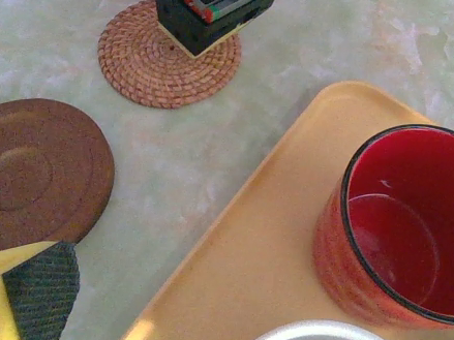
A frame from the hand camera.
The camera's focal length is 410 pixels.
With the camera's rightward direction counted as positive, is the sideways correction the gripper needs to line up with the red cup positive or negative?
positive

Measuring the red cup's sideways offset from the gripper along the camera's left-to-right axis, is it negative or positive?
positive

